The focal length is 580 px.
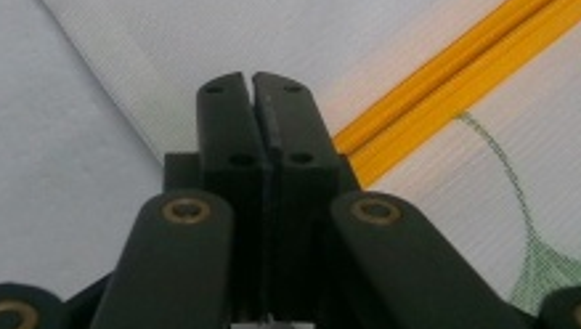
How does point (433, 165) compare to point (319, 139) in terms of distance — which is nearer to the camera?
point (319, 139)

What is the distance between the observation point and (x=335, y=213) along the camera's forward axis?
0.075m

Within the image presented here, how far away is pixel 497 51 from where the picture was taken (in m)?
0.130

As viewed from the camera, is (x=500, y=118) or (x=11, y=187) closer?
(x=11, y=187)

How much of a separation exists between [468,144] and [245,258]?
0.060m

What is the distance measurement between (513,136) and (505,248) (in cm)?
2.3

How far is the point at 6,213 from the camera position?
103mm

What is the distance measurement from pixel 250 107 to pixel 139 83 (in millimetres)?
33

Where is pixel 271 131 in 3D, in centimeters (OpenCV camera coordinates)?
(-0.3, -0.5, 8.5)

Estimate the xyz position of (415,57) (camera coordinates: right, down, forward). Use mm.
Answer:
(26, -23, 126)

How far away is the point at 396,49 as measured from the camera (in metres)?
0.126

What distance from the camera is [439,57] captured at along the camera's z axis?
127 mm

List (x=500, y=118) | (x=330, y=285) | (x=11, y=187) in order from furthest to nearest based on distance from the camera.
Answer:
(x=500, y=118) → (x=11, y=187) → (x=330, y=285)

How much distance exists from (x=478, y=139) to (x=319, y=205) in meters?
0.056

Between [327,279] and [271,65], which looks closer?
[327,279]

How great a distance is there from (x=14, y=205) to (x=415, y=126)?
81 millimetres

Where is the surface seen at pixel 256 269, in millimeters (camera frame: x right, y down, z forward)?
(-5, 15, 83)

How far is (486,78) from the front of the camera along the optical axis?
0.127 m

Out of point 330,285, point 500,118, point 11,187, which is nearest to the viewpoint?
point 330,285

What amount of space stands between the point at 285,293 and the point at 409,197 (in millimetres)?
44

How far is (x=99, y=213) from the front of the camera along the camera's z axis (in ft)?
0.347

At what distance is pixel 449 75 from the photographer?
0.414ft

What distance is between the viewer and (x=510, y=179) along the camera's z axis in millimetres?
121
